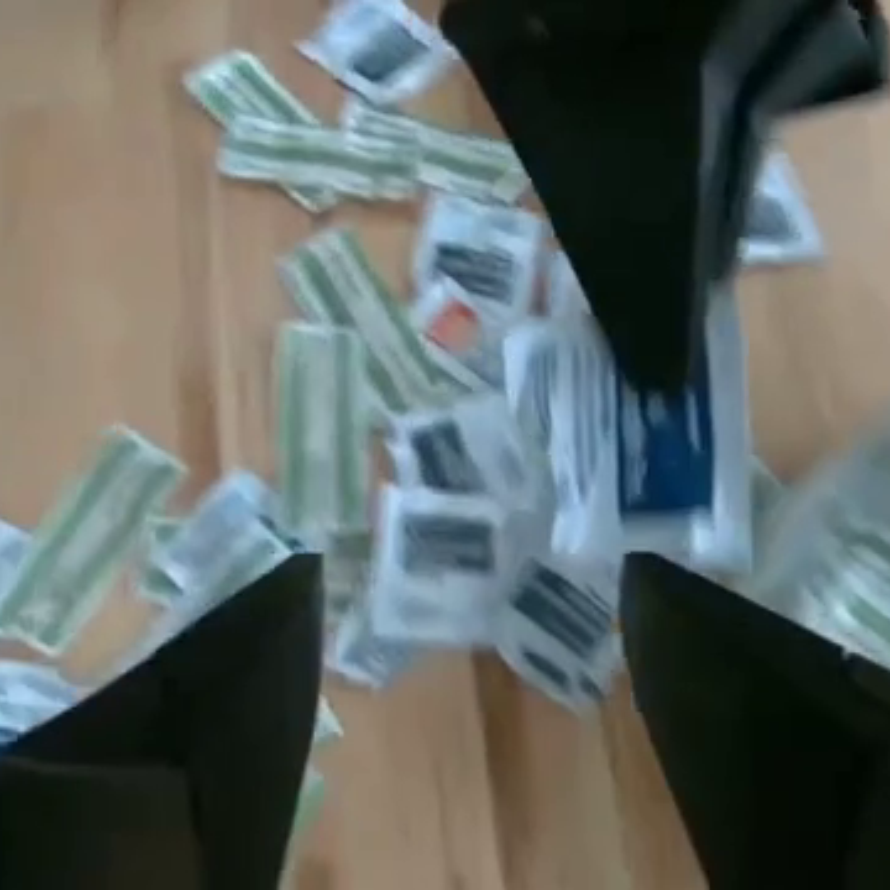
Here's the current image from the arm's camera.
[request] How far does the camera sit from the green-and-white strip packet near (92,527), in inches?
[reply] I'd say 12 inches.
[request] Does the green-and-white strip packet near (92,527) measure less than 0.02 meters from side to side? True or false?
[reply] false
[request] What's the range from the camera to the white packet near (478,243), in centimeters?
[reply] Roughly 34 centimeters from the viewpoint.
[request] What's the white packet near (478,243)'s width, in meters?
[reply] About 0.05 meters across.
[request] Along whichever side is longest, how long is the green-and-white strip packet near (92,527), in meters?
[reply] 0.09 meters end to end.
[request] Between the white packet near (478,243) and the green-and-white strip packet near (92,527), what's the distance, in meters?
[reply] Looks like 0.20 meters.
